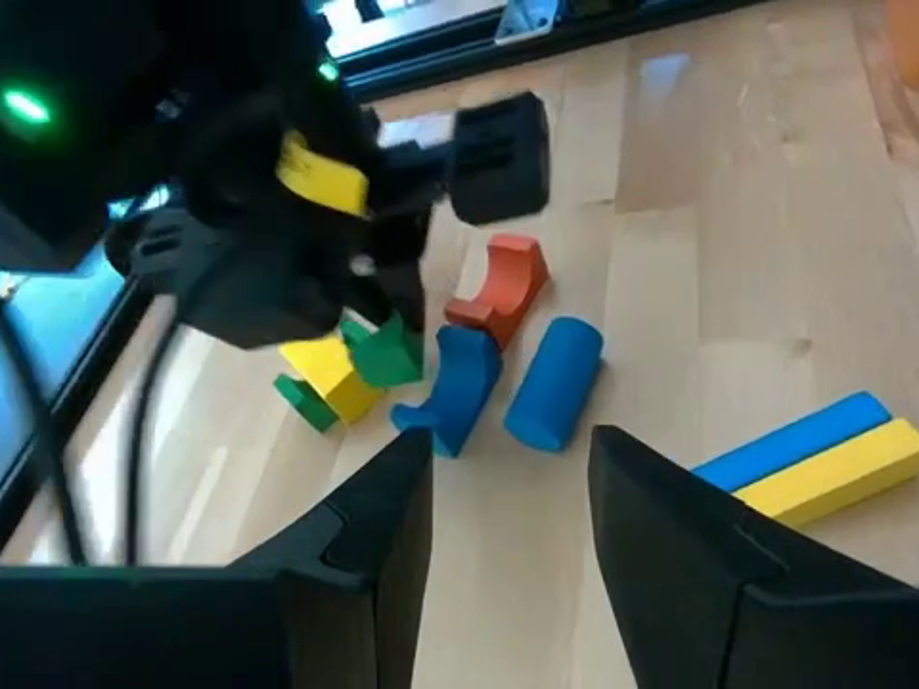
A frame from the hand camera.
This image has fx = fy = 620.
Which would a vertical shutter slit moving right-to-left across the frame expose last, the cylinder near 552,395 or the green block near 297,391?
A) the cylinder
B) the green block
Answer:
B
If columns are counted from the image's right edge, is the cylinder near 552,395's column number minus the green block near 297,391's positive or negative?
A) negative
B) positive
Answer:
A
